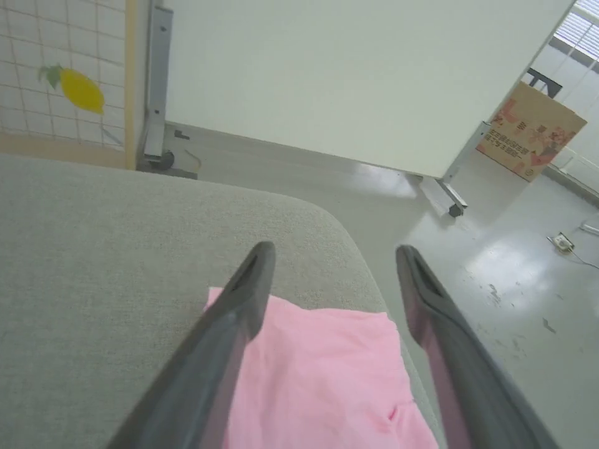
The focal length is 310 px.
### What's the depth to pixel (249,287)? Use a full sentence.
From the lens, pixel (249,287) is about 8.9cm away.

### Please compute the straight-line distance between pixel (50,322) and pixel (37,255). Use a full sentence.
The straight-line distance between pixel (50,322) and pixel (37,255) is 6.1cm.

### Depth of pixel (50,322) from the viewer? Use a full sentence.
Pixel (50,322) has a depth from the camera of 20.3cm.

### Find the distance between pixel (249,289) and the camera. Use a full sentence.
Seen from the camera, pixel (249,289) lies at a depth of 8.8cm.

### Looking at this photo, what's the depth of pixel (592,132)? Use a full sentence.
Seen from the camera, pixel (592,132) lies at a depth of 241.5cm.

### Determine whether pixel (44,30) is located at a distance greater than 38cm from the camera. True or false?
True.

